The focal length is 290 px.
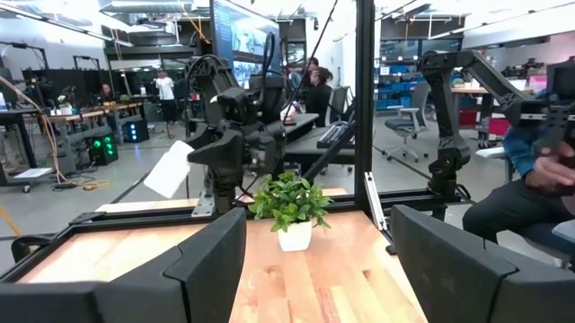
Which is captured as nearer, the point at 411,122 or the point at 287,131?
the point at 287,131

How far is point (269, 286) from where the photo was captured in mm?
502

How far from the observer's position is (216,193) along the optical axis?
0.743 m

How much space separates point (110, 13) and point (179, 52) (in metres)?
1.282

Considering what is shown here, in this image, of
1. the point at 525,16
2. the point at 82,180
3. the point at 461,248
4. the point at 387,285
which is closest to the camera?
the point at 461,248

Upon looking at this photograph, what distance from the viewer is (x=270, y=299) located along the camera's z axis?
472 millimetres

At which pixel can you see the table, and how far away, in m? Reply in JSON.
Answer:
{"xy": [305, 285], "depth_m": 0.501}

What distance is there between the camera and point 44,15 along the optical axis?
4615 mm

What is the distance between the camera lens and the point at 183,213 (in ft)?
2.514

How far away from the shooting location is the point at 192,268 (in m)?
0.062

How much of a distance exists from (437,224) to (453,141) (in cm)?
76.0

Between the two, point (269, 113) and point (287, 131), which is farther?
point (287, 131)

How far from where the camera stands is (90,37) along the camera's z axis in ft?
16.709

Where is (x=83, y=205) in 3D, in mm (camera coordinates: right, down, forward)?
(-2233, 436, 3110)

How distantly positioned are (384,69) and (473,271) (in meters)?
5.504

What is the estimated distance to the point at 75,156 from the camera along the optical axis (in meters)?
4.322

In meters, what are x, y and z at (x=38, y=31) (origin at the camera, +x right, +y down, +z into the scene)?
(-3.880, -2.051, 4.441)

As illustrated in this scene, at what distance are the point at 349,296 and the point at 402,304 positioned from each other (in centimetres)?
8.3
